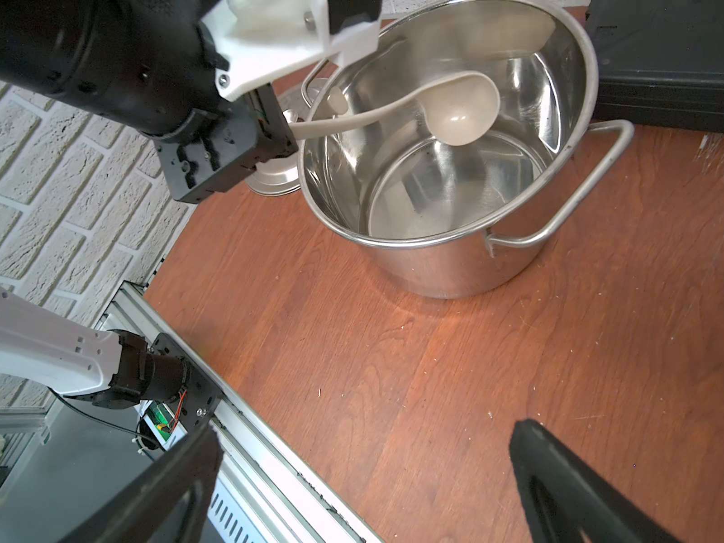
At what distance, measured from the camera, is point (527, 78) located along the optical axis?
0.311m

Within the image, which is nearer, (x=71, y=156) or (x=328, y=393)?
(x=328, y=393)

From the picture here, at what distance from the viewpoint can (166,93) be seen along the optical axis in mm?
159

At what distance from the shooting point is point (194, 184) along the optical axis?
0.594 ft

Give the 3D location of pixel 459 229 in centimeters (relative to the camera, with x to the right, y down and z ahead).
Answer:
(7.1, -2.9, 22.1)

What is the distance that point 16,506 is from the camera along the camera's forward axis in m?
0.564

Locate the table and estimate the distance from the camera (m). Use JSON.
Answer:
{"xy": [465, 376], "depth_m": 0.335}

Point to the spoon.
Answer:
(460,118)

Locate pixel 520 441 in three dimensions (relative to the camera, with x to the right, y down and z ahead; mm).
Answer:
(51, 51, 98)

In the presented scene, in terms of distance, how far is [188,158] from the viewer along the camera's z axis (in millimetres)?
181

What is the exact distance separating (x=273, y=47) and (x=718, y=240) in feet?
1.353

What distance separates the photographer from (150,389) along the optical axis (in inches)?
17.28

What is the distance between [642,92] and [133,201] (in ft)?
2.871

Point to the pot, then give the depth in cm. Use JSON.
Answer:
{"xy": [441, 273], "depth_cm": 29.1}

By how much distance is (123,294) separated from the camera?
650 mm

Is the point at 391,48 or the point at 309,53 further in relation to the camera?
the point at 391,48

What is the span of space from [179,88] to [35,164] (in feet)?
2.045

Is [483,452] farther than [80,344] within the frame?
No

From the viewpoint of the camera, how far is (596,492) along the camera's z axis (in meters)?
0.068

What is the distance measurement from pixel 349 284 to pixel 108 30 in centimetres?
33.6
